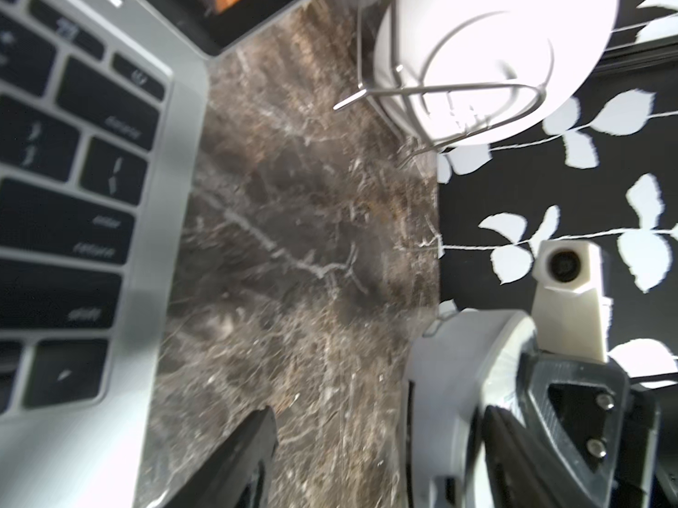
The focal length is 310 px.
Q1. Work out how far left or right the laptop is from the claw. Give it in cm.
A1. left by 8.7

Q2. Based on the wrist camera, what up or down move of the end effector aligns it with the laptop, in cm?
A2. up by 8.8

Q3. The laptop — how far ahead of the fingertips along the approach axis, in cm? Digits only.
A3. 3.8

